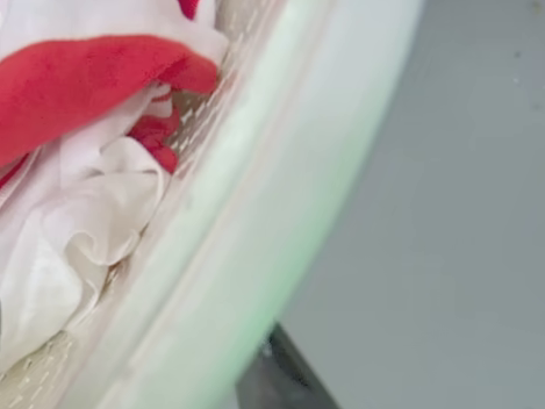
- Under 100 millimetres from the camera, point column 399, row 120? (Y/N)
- N.
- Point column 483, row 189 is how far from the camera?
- 264 millimetres.
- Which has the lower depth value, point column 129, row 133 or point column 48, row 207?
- Point column 48, row 207.
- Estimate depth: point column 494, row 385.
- 256 millimetres.
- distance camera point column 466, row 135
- 265 millimetres.
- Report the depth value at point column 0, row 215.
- 172 millimetres.
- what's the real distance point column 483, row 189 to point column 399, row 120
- 44 millimetres.
